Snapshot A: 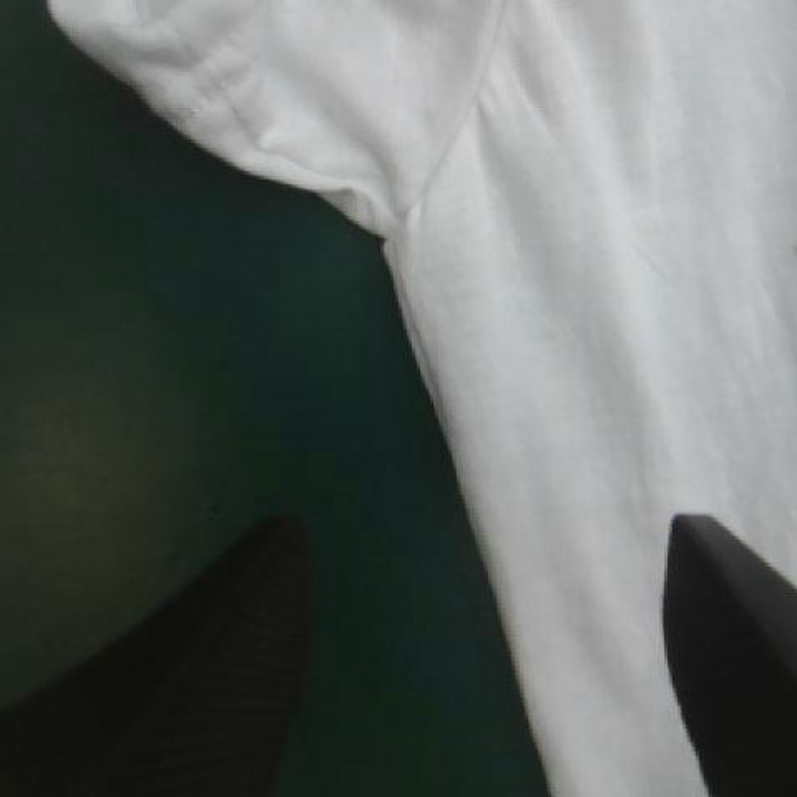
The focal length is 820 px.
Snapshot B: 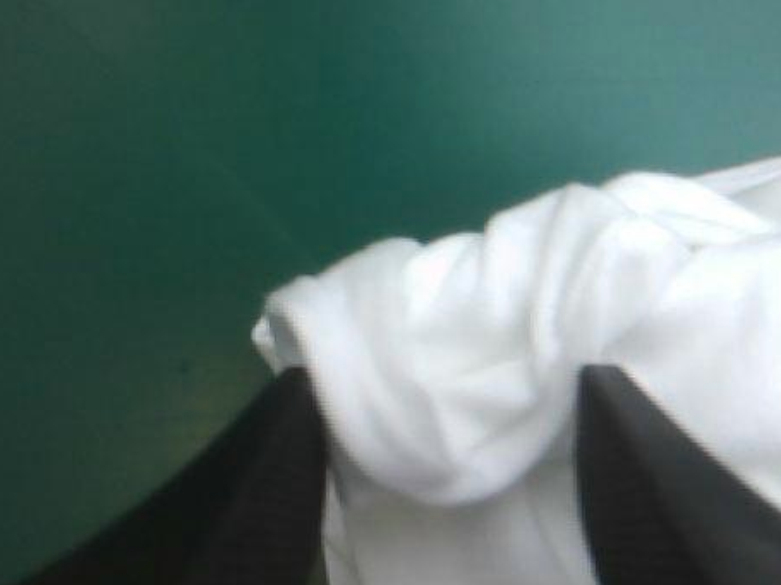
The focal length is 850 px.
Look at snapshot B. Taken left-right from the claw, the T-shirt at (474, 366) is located 0.2 centimetres to the right.
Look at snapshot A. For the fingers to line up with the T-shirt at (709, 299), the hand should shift 5.0 centimetres to the right.
